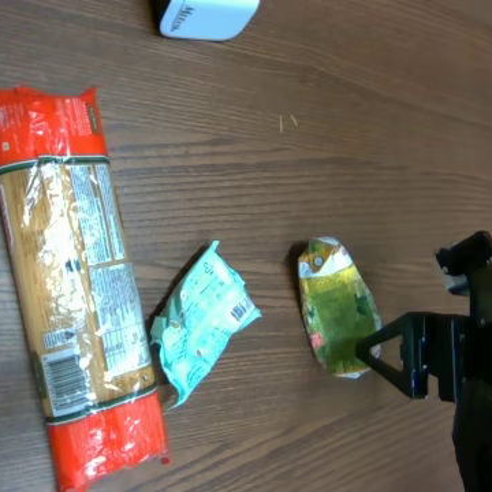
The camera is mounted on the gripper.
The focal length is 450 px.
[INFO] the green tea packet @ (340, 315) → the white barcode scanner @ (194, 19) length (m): 0.305
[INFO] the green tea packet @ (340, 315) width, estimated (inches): 2.7
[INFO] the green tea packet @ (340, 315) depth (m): 0.426
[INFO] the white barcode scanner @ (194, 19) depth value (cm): 39.8
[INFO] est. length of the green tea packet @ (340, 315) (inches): 5.4
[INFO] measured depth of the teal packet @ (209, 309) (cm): 37.6
